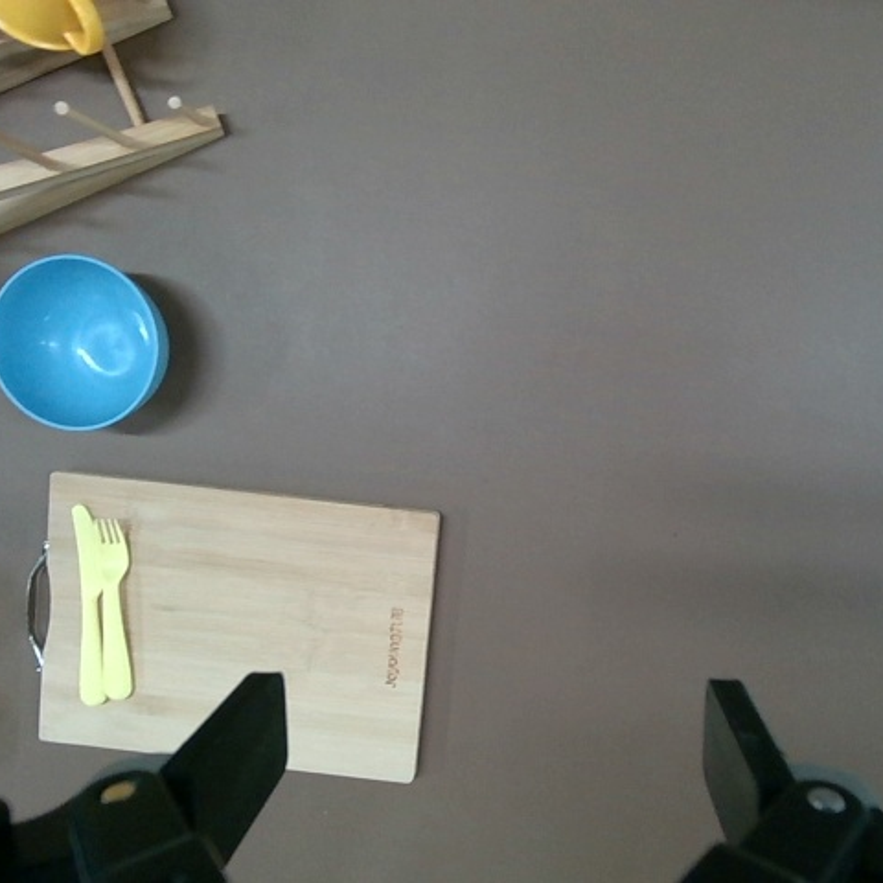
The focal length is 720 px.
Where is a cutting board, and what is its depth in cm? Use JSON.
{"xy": [308, 589], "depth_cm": 60.2}
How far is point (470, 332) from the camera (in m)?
0.60
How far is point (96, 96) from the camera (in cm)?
58.6
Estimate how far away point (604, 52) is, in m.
0.58
